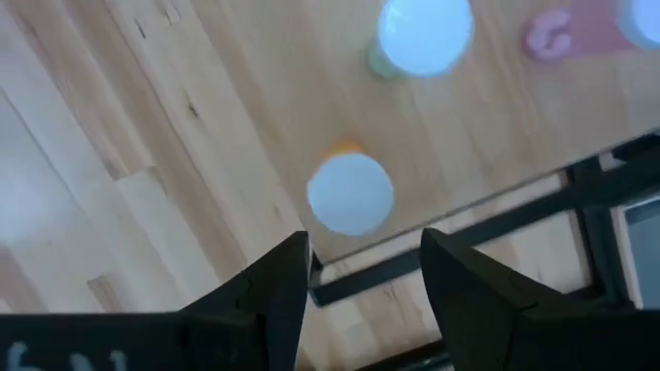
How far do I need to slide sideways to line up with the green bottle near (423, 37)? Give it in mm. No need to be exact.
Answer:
right by 14 mm
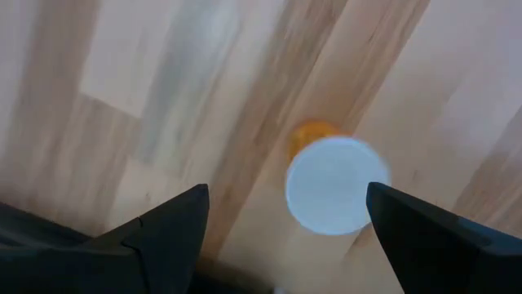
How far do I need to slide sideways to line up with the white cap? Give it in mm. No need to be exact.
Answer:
right by 21 mm
